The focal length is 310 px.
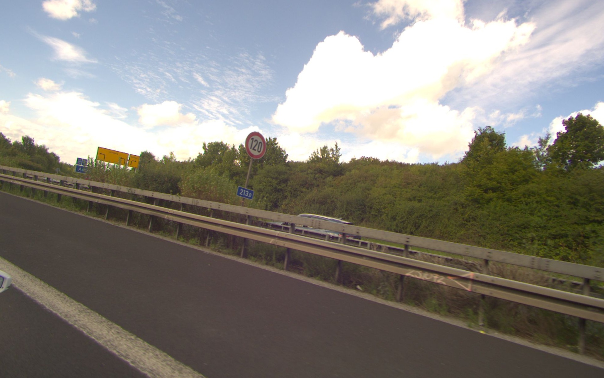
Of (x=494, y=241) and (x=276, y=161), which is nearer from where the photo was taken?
(x=494, y=241)

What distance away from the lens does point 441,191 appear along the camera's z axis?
33653 mm

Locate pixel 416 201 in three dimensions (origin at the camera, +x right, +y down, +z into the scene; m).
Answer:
(11.64, 0.38, 31.98)

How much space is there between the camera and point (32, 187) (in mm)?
13946

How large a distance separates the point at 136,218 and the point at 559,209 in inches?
1178

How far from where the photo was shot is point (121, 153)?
207 feet

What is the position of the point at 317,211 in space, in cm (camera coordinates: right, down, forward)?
(180, 162, 3813)

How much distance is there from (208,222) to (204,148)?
210ft

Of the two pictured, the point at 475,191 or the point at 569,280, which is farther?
the point at 475,191

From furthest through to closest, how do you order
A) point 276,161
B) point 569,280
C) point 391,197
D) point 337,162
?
point 276,161, point 337,162, point 391,197, point 569,280

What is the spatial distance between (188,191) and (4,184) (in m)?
14.7

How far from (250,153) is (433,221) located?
25.6 meters

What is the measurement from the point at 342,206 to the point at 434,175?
442 inches

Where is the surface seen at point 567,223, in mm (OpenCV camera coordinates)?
(21163, 1993, 24852)

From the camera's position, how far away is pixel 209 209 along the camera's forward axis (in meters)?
8.51

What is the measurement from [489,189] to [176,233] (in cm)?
3351

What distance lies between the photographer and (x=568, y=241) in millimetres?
24232

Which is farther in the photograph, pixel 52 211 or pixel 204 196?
pixel 52 211

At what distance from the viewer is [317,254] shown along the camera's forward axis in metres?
6.49

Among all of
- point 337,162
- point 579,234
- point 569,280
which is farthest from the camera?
point 337,162

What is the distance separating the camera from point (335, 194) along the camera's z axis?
38754mm

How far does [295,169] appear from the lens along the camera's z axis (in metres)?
47.8

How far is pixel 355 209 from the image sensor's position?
35.1m
